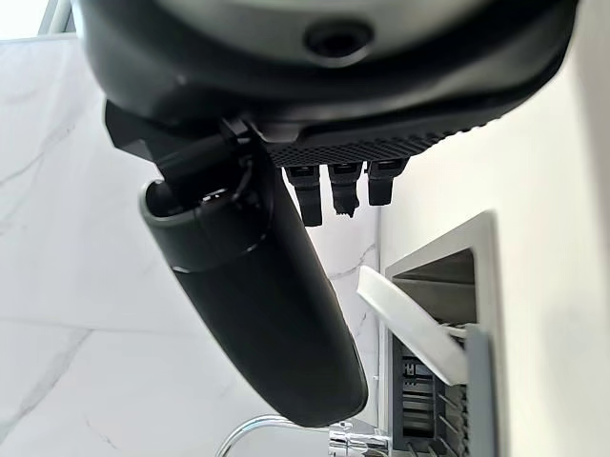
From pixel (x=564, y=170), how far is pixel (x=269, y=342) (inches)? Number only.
5.9
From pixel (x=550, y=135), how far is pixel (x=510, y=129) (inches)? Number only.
1.3
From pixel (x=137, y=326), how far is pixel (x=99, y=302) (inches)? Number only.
4.4
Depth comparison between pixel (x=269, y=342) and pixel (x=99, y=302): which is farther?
pixel (x=99, y=302)
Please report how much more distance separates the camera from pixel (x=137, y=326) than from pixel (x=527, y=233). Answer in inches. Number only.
20.1
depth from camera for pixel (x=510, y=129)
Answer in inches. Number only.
6.6
